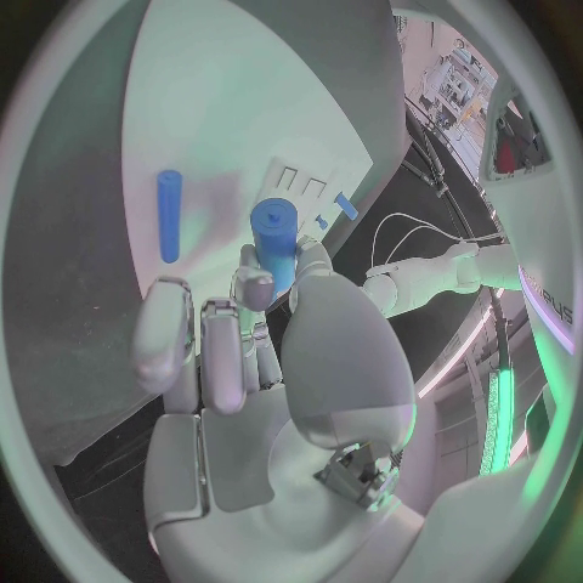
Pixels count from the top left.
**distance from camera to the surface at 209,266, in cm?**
16.1 centimeters or so.

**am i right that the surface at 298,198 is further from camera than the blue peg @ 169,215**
yep

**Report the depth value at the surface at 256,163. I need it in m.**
I'd estimate 0.114 meters.

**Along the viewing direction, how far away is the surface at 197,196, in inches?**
It's about 3.8 inches away.

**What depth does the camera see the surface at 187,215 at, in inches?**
4.0 inches.

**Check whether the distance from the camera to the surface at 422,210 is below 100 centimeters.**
yep

